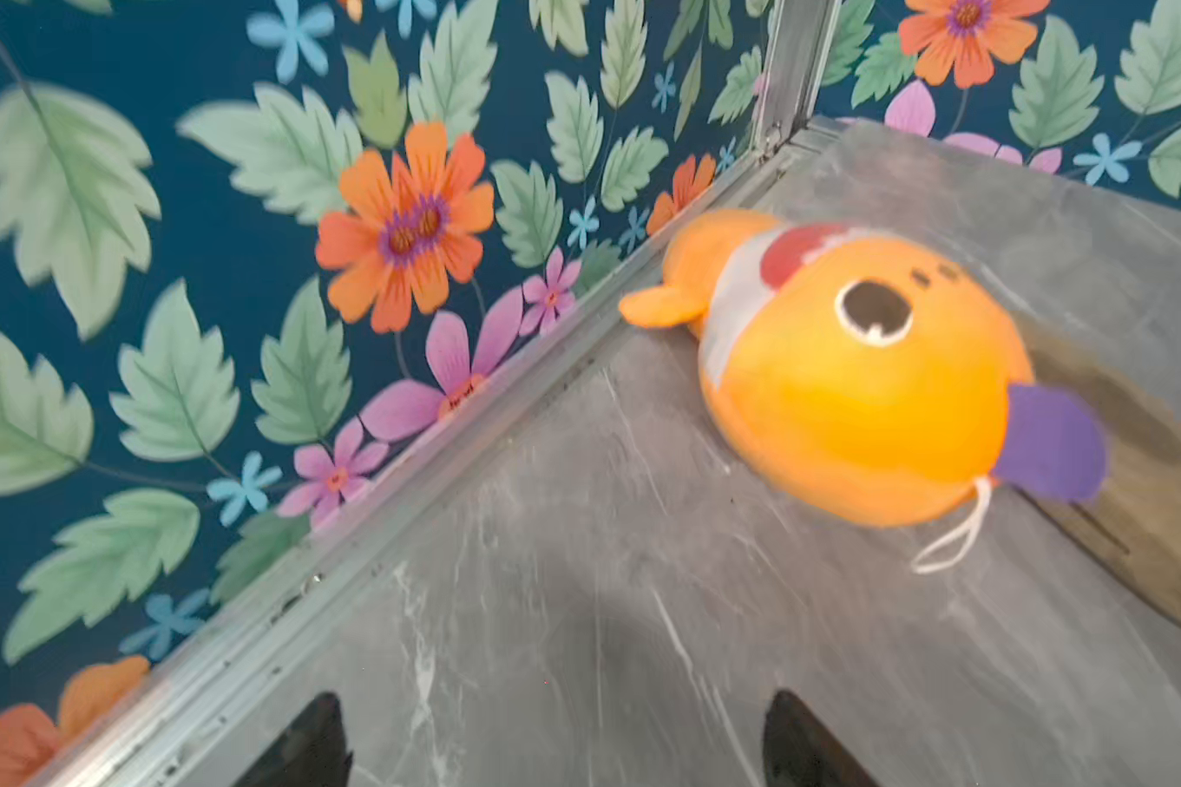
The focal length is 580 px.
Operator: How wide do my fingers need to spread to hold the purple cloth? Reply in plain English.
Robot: Measured across, the purple cloth comes to 3.0 centimeters.
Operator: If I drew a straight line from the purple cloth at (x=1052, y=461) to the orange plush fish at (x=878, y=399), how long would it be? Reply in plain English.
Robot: The purple cloth at (x=1052, y=461) and the orange plush fish at (x=878, y=399) are 5.4 centimeters apart.
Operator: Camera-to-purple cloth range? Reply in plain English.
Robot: The distance from the camera to the purple cloth comes out to 18.1 centimeters.
